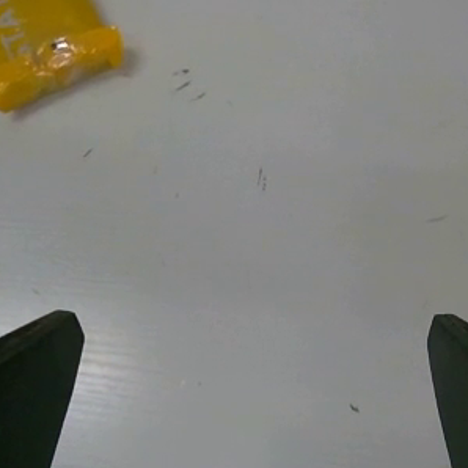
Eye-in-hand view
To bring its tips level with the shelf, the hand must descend 0.235 m.
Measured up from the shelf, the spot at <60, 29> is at 0.024 m.
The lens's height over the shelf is 0.384 m.
